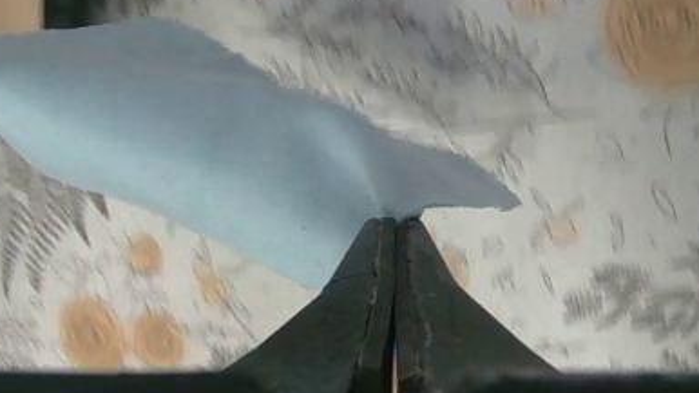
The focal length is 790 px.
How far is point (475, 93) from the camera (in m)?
0.270
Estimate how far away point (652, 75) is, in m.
0.244
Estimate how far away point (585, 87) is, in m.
0.254
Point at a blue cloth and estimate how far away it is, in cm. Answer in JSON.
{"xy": [129, 105], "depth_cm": 17.7}
